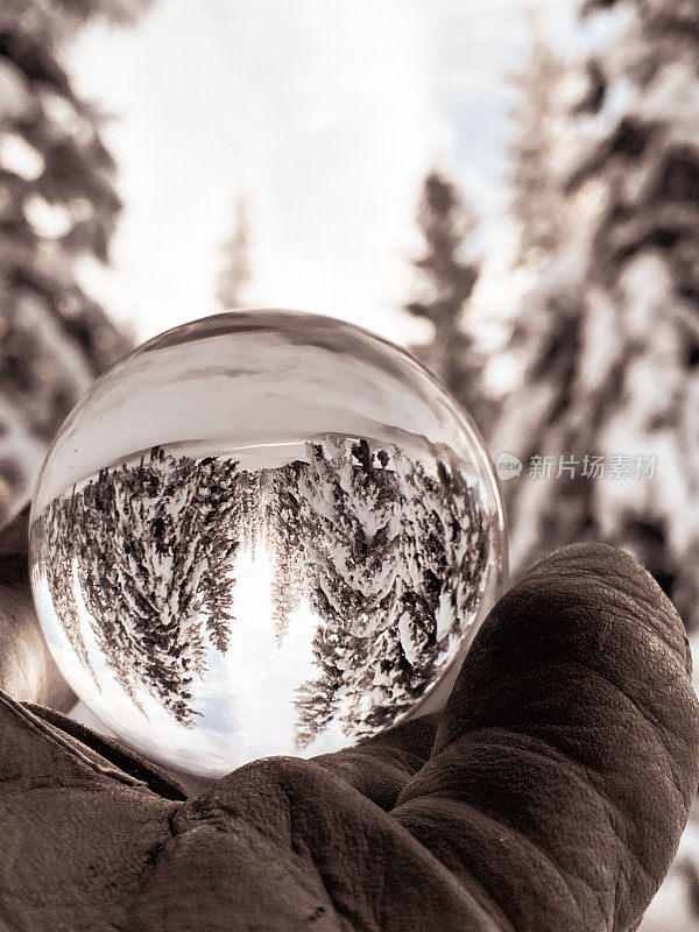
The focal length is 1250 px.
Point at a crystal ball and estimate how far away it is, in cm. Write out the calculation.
Pixel: (265, 542)
Opposite edges: (51, 643), (478, 437)
Size in pixels = √((478 - 51)² + (643 - 437)²) = 474 px
Actual size ≈ 7.9 cm
Depth = focal length · actual size / size in pixels = 1250 · 7.9 / 474 = 20.8 cm
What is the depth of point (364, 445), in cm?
21.0
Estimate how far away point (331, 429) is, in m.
0.209
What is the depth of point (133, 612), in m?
0.203
